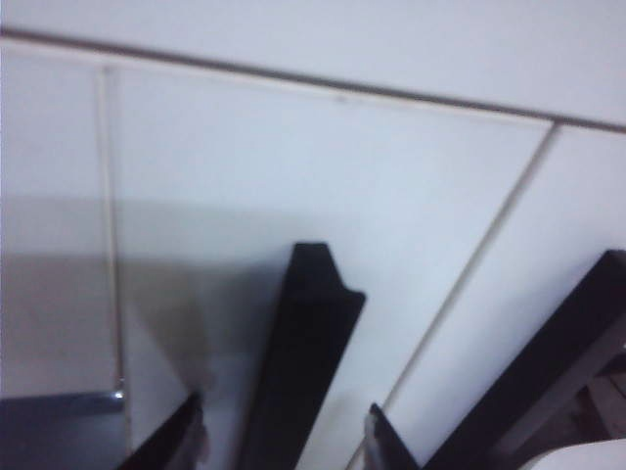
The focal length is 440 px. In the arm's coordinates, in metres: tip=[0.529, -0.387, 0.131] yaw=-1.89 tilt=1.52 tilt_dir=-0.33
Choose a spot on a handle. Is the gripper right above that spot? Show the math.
Handle: pixel (303, 352)
Going straight down, the gripper lands at: (277, 414)
Gap right in the picture ≈ 0.002 m
Gap up in the picture ≈ -0.003 m
Picture right, in the arm's axes = (cos(yaw), sin(yaw)) = (cos(-1.89), sin(-1.89)) = (-0.314, -0.949)
Picture up, in the arm's axes = (-sin(yaw), cos(yaw)) = (0.949, -0.314)
Move = gap right * picture right + gap up * picture up = 0.002 * (-0.314, -0.949) + (-0.003) * (0.949, -0.314) = (-0.003, -0.001) m
Goal = tip + move = (0.529, -0.387) + (-0.003, -0.001) = (0.526, -0.388) m
Length of the move = sqrt((-0.003)^2 + (-0.001)^2) = 0.003 m
Lined up (within 0.02 m)? 0.003 < 0.02, so yes
